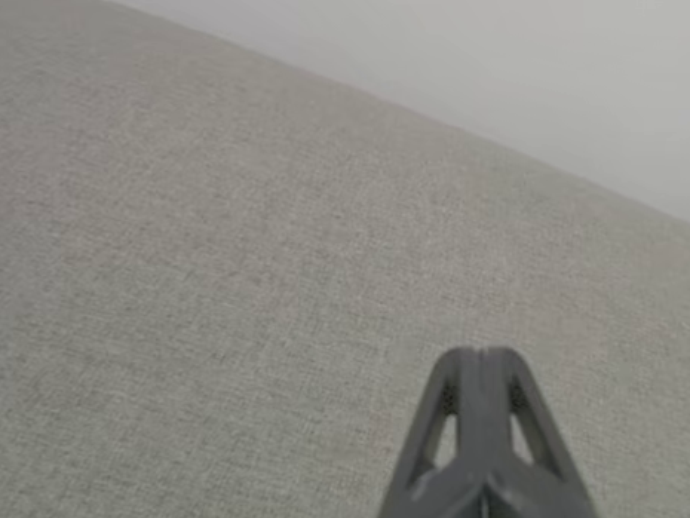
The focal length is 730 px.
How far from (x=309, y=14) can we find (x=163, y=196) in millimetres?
345

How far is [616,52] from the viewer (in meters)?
0.57

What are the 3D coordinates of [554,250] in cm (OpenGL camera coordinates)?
(10.1, 0.5, -34.3)

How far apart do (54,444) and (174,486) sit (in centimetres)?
3.4

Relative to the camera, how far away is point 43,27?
0.43 m

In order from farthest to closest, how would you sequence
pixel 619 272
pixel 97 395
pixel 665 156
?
pixel 665 156 → pixel 619 272 → pixel 97 395

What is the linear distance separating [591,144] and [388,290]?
40.2cm

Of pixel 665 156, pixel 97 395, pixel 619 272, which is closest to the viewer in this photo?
pixel 97 395

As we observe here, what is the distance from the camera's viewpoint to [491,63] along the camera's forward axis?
0.60 m

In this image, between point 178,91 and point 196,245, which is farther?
point 178,91

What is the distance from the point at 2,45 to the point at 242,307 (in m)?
0.23

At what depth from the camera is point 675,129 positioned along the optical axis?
0.60 meters

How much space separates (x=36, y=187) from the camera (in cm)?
30.2

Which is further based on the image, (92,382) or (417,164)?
(417,164)

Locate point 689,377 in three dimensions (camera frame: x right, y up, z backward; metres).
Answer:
(0.141, -0.049, -0.283)

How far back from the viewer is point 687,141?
605mm

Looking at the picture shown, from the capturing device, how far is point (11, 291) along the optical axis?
0.25 meters

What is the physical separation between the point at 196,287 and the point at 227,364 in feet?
0.12

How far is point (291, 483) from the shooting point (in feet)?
0.72

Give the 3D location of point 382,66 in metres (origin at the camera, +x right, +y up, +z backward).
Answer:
(0.032, 0.163, -0.620)

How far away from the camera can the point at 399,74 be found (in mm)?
621

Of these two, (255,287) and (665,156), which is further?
(665,156)

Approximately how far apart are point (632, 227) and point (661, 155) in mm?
281
